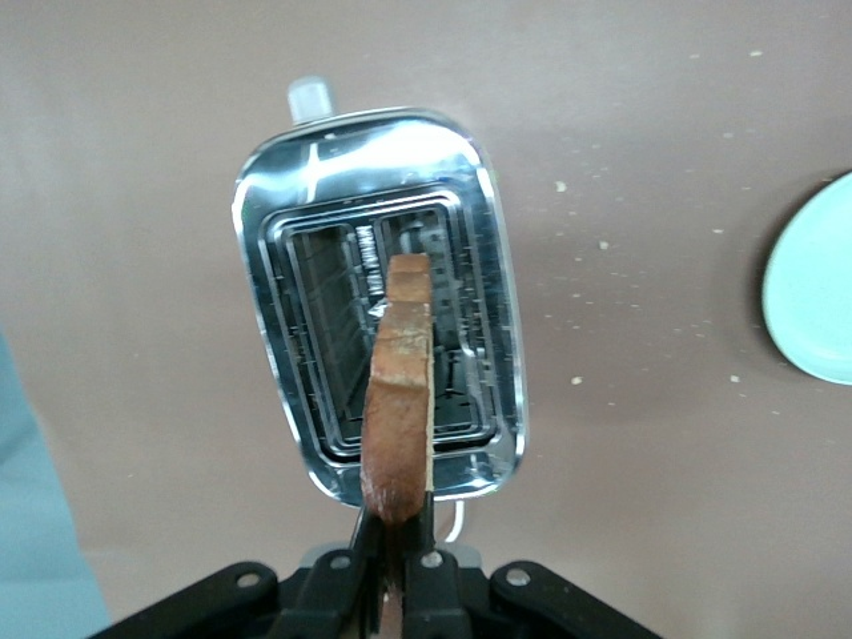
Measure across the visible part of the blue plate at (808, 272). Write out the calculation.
True span ≈ 15.3 cm
Edges: (807, 203), (807, 372)
Span in pixels = 372 − 203 = 169 px
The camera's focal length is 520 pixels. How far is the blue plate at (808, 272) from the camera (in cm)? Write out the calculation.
Distance from the camera = focal length × true span ÷ span in pixels = 520 × 15.3 ÷ 169 = 47.1 cm
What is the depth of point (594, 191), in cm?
45.1
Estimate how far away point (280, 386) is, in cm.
32.0
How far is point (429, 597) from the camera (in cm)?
10.1
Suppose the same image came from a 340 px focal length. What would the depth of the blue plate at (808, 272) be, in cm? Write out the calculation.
Distance from the camera = focal length × true span ÷ span in pixels = 340 × 15.3 ÷ 169 = 30.8 cm
